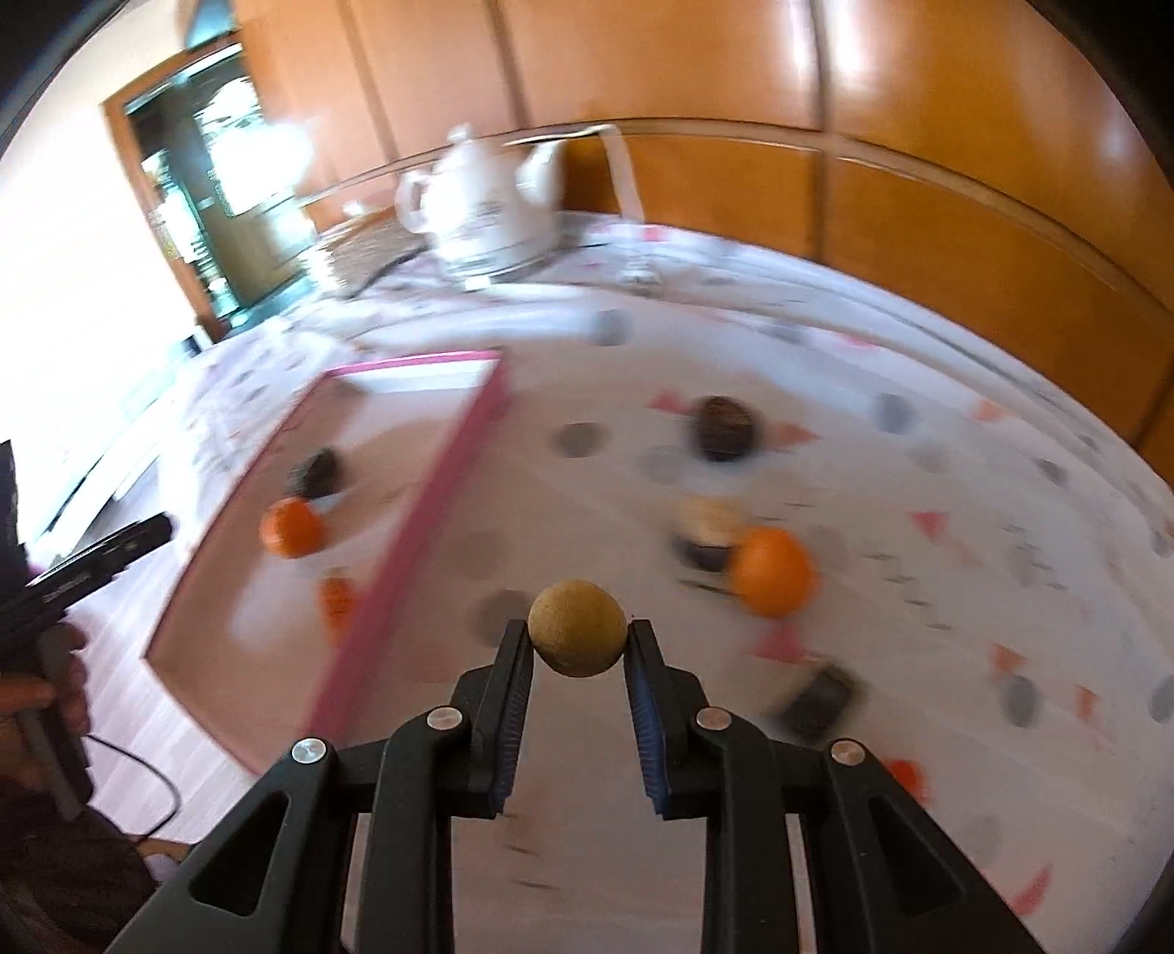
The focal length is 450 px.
How far is the small round yellow fruit at [577, 624] from where the picture was taken? Tell me briefly. Answer: Looks like 10.5 cm.
Edge to edge, how wide is the small round yellow fruit at [577, 624]? Tell me briefly. Answer: Around 2.5 cm across.
